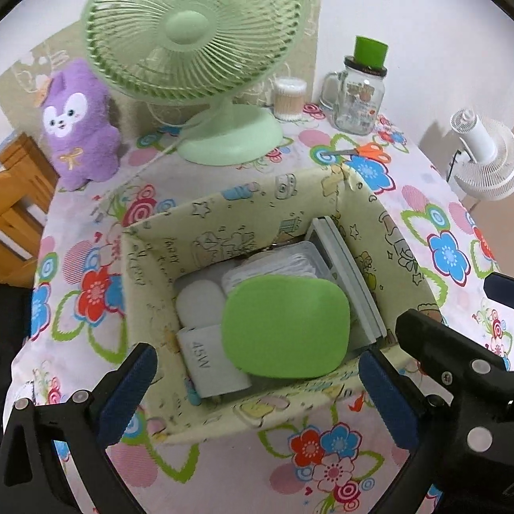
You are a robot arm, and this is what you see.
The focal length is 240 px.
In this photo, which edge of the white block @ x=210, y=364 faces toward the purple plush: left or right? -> left
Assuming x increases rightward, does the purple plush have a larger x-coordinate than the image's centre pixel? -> no
